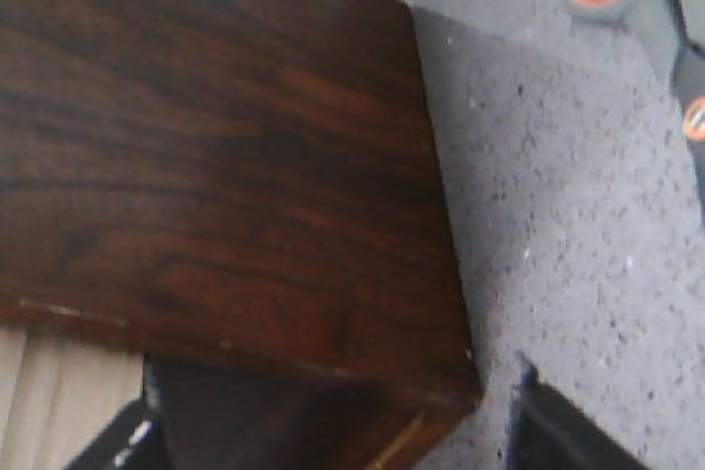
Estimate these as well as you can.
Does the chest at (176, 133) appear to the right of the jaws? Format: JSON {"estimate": false}
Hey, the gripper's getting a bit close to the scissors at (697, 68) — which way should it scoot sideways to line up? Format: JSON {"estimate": "right"}
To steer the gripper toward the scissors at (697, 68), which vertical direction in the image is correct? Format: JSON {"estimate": "up"}
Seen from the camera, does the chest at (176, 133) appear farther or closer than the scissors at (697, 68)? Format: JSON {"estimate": "farther"}
